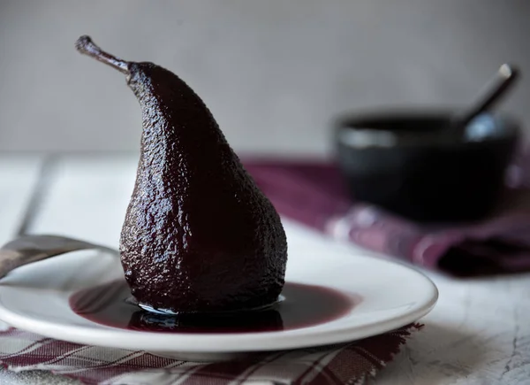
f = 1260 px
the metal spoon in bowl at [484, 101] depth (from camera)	73.8 centimetres
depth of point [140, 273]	48.3 centimetres
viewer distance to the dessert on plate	47.3 centimetres
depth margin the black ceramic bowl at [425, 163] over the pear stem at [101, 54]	26.3 centimetres
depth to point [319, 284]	52.4 centimetres
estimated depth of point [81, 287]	51.9 centimetres
